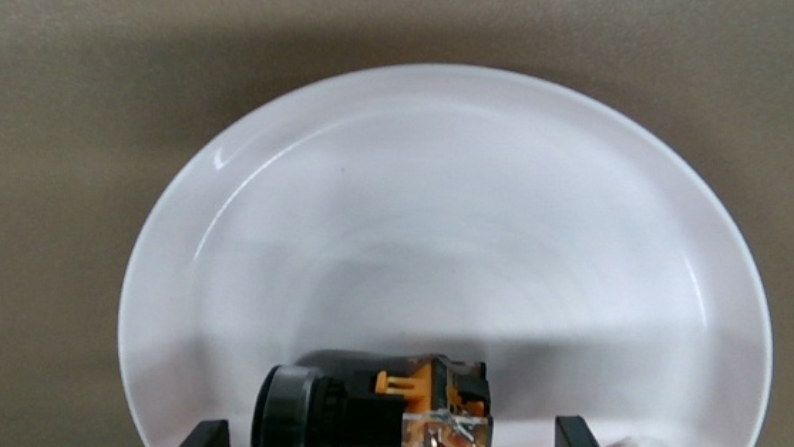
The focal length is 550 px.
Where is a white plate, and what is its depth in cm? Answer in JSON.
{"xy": [464, 211], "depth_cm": 15.7}
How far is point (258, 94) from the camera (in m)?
0.15
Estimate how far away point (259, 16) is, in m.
0.14
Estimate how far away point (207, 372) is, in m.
0.18
